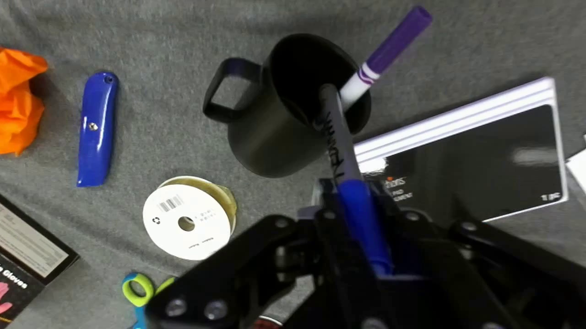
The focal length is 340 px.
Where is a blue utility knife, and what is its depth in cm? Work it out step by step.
Position in the image: (96, 130)
Edge pixels: (80, 128), (114, 130)
Size in the image = sqrt((114 - 80)^2 + (130 - 128)^2) = 34 px
Physical size: about 3.3 cm
Distance = focal length * physical size / size in the image = 340 * 3.3 / 34 = 33.0 cm
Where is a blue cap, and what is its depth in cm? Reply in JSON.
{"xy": [359, 210], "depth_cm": 14.3}
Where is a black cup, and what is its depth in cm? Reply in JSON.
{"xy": [279, 136], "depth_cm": 21.6}
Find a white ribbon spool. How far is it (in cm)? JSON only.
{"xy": [188, 221], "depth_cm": 39.2}
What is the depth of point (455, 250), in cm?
10.0
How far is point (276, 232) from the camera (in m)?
0.115
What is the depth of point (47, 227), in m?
0.425
